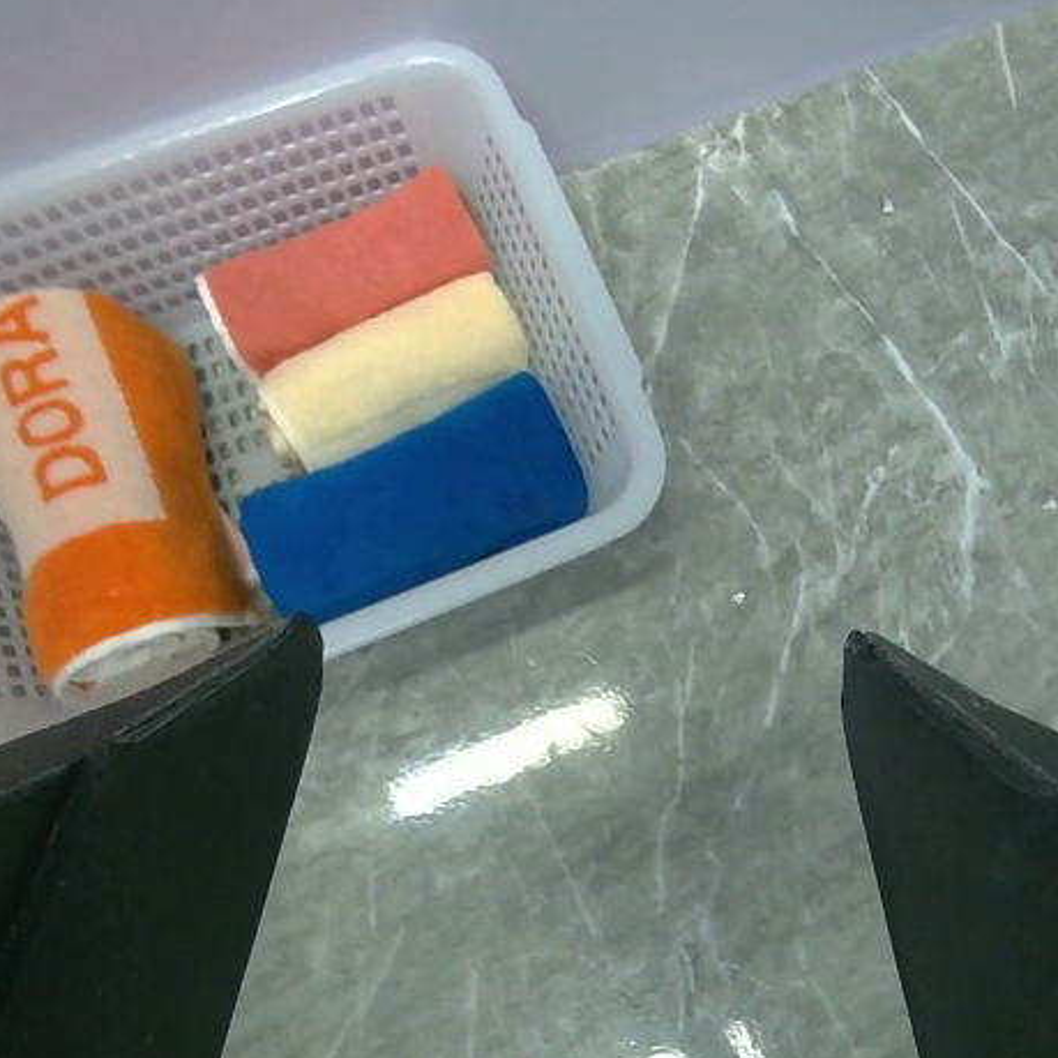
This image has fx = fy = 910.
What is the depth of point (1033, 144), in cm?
54.1
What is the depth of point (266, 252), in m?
0.438
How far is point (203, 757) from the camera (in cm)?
10.8
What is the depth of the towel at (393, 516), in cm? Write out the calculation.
Real size ≈ 15.3 cm
Edges: (261, 575), (568, 438)
Apparent size = sqrt((568 - 261)^2 + (575 - 438)^2) = 336 px
Depth = focal length * real size / apparent size = 910 * 15.3 / 336 = 41.4 cm
